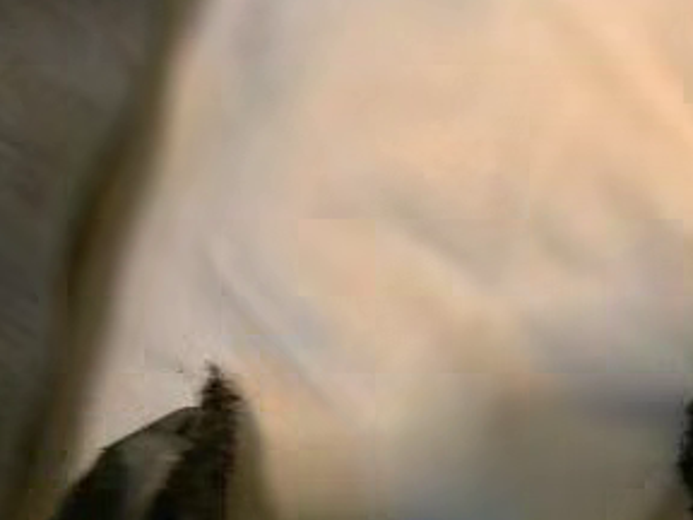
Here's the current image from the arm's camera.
please estimate depth for point (554, 56)
(Unit: millimeters)
Answer:
approximately 121 mm
Point (311, 309): less than 85 mm from camera? Write 1 for yes and 0 for no.
Answer:
0
Tell me the distance from the camera to point (391, 465). (Unit: millimeters)
Answer:
approximately 113 mm
Need depth of point (90, 434) from the camera. (Unit: millimeters)
Answer:
approximately 124 mm
Find the distance between point (27, 266) and the camera. (Unit: millimeters)
Answer:
approximately 105 mm
How far away does point (600, 398) sit from the point where this was shot, in millimeters?
Answer:
approximately 111 mm
